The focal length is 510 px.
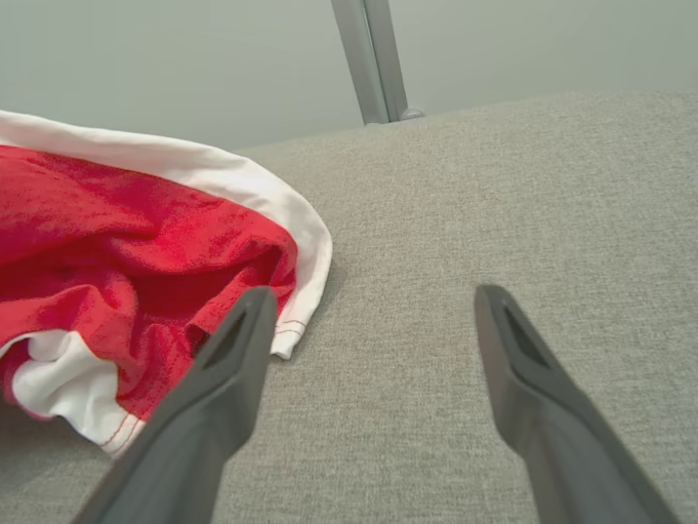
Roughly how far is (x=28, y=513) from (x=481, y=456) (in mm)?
172

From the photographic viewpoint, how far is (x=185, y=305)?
224 millimetres

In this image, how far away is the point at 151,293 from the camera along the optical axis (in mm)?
221

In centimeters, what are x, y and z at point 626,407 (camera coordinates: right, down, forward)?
(8.9, 4.7, 16.0)

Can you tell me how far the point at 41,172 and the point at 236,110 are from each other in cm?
54.9

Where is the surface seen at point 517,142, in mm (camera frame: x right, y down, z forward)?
(105, -75, 313)

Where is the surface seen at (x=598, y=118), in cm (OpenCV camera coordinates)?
(15.5, -8.9, 31.0)

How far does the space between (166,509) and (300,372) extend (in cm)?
14.5

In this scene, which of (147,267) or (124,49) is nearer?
(147,267)

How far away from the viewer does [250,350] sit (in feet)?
0.299

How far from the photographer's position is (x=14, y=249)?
196 millimetres

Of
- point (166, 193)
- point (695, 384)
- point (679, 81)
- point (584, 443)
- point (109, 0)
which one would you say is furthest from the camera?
point (109, 0)

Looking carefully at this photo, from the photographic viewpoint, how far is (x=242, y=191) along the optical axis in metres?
0.226

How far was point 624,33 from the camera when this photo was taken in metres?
0.608

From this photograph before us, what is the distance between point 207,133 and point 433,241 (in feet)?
1.903

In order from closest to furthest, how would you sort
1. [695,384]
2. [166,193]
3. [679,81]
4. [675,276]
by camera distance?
[695,384]
[675,276]
[166,193]
[679,81]

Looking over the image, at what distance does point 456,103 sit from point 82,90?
1.745 ft

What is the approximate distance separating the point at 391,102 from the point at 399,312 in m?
0.537

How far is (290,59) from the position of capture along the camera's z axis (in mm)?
668

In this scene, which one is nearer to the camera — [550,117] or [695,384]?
[695,384]

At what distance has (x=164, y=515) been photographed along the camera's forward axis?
0.062 metres

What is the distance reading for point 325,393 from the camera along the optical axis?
0.643 ft

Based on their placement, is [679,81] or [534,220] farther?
[679,81]
